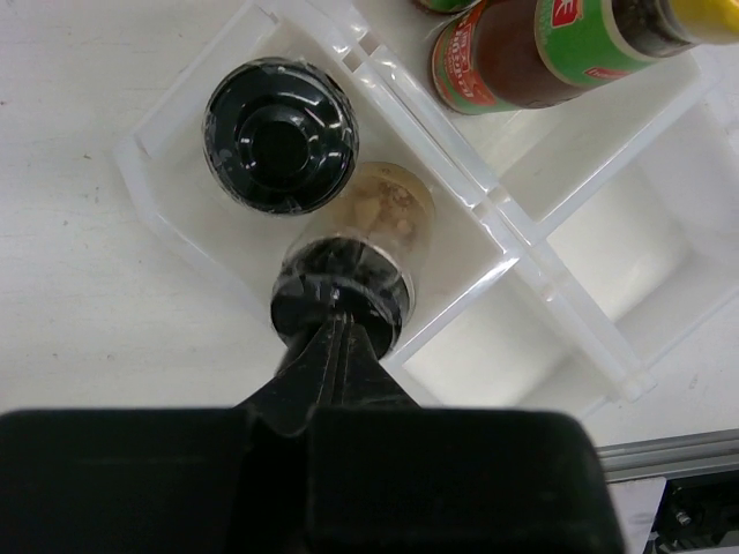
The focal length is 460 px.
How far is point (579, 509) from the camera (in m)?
0.029
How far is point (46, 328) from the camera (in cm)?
29.1
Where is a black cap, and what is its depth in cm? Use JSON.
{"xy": [281, 121], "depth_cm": 14.3}
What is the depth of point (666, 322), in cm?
32.1
